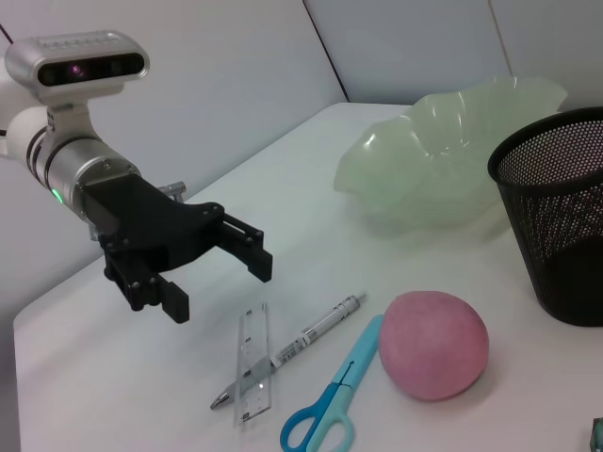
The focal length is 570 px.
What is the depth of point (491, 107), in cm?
58.1
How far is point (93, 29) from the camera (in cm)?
78.6
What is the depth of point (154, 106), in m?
0.846
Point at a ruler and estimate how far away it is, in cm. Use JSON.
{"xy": [254, 400], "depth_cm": 41.6}
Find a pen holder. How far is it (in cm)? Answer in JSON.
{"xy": [545, 169], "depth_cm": 36.6}
